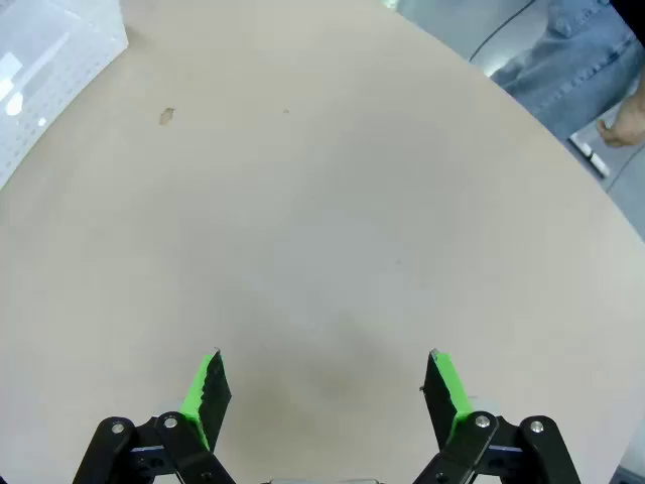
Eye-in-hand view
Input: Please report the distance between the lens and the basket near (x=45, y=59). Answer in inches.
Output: 7.4
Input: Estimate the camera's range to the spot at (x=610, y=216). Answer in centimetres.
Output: 31.5
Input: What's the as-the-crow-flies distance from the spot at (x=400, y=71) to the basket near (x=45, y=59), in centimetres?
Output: 30.2
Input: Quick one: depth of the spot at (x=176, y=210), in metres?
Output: 0.248
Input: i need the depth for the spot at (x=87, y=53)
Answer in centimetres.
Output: 22.6
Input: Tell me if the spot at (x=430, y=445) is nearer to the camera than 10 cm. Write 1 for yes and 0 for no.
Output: 0
